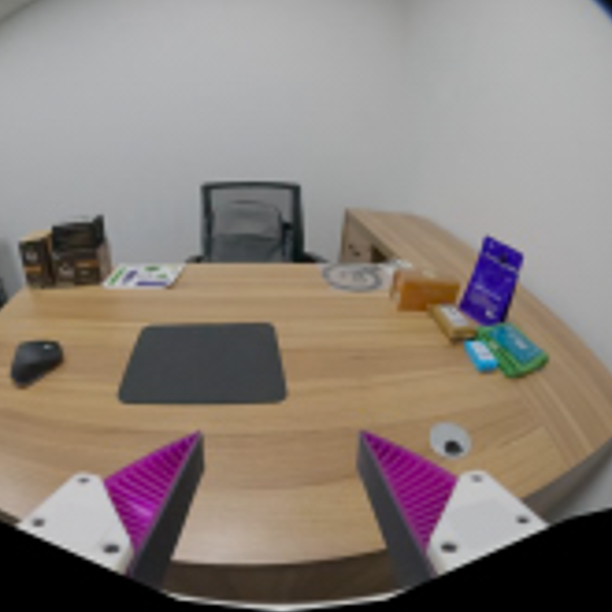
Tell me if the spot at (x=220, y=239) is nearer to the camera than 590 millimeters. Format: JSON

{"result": false}

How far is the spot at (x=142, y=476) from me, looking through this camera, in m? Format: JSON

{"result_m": 0.102}

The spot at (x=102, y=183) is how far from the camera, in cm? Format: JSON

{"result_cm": 160.6}

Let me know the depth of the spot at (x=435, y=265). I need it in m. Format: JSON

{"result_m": 1.022}

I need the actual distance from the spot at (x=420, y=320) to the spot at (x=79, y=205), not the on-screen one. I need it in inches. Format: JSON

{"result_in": 80.7}

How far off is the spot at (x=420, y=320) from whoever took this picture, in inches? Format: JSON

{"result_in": 27.3}

